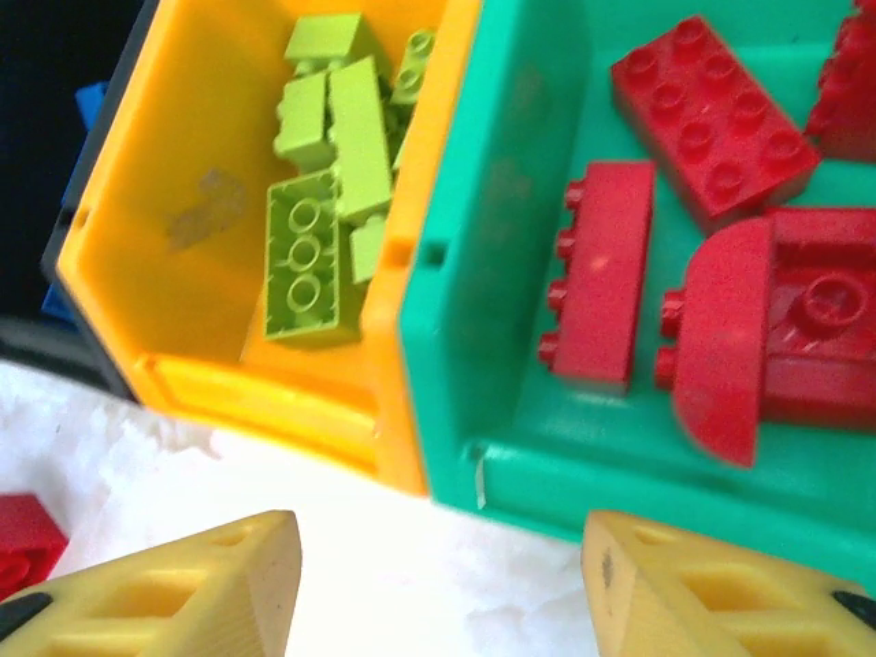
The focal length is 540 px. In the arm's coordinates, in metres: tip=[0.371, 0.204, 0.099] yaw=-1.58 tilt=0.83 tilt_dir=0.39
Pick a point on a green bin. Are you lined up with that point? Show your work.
Green bin: pixel (452, 274)
Spot straight below the gripper: (518, 525)
Error right in the image ≈ 0.001 m
Error up in the image ≈ 0.052 m
Image right, in the arm's axes = (cos(yaw), sin(yaw)) = (cos(-1.58), sin(-1.58)) = (-0.009, -1.000)
Image up, in the arm's axes = (-sin(yaw), cos(yaw)) = (1.000, -0.009)
Move = error right × image right + error up × image up = 0.001 × (-0.009, -1.000) + 0.052 × (1.000, -0.009) = (0.052, -0.001) m
Target = tip + move = (0.371, 0.204) + (0.052, -0.001) = (0.423, 0.203) m
Distance to move = √(0.052² + (-0.001)²) = 0.052 m
Lined up (within 0.02 m)? 0.052 ≥ 0.02, so no
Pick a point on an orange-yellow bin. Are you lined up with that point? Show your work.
Orange-yellow bin: pixel (179, 233)
Spot straight below the gripper: (518, 525)
Error right in the image ≈ -0.114 m
Error up in the image ≈ 0.098 m
Image right, in the arm's axes = (cos(yaw), sin(yaw)) = (cos(-1.58), sin(-1.58)) = (-0.009, -1.000)
Image up, in the arm's axes = (-sin(yaw), cos(yaw)) = (1.000, -0.009)
Move = error right × image right + error up × image up = -0.114 × (-0.009, -1.000) + 0.098 × (1.000, -0.009) = (0.099, 0.113) m
Target = tip + move = (0.371, 0.204) + (0.099, 0.113) = (0.470, 0.317) m
Distance to move = √(0.099² + 0.113²) = 0.150 m
Lined up (within 0.02 m)? 0.150 ≥ 0.02, so no
